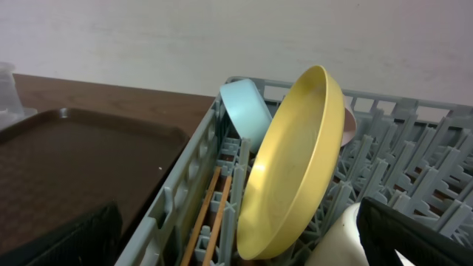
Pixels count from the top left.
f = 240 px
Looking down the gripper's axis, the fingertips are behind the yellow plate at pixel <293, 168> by 6.0 in.
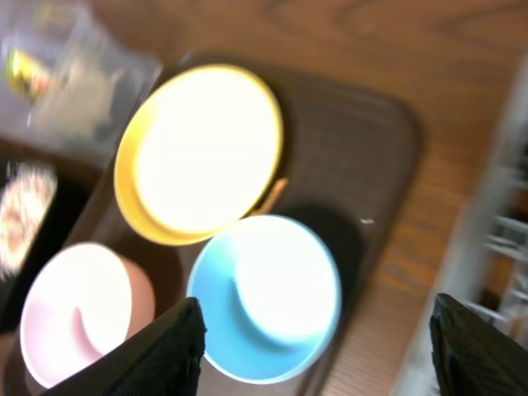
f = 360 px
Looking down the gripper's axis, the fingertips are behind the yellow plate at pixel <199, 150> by 11.3 in.
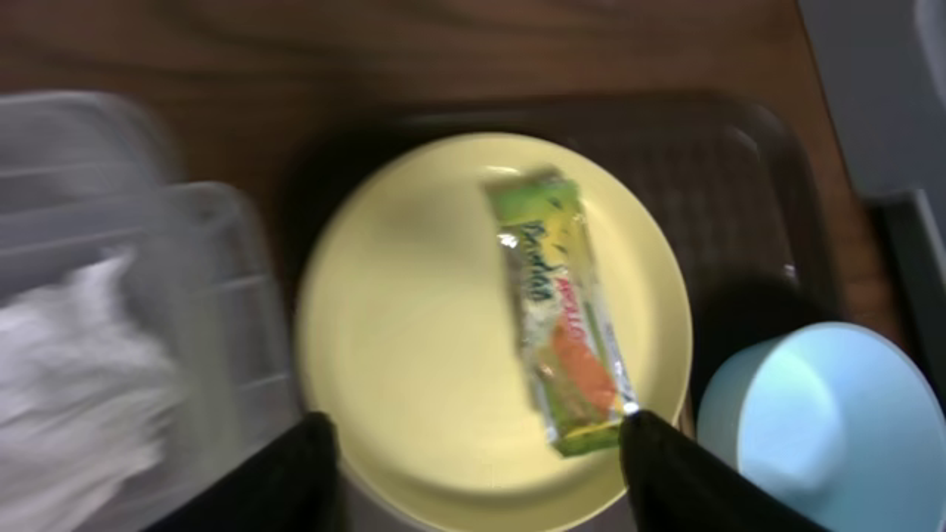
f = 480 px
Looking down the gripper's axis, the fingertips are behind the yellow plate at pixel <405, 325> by 4.9 in.
